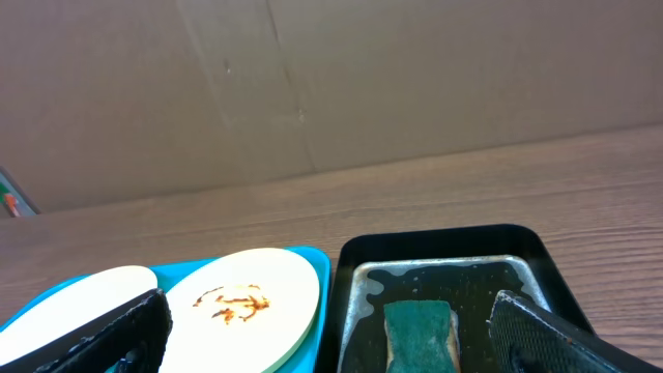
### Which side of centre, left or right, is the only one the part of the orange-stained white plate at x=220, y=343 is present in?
left

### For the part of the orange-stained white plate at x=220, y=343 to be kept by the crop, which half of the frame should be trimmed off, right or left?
right

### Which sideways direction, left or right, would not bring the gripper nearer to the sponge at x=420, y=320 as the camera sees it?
left

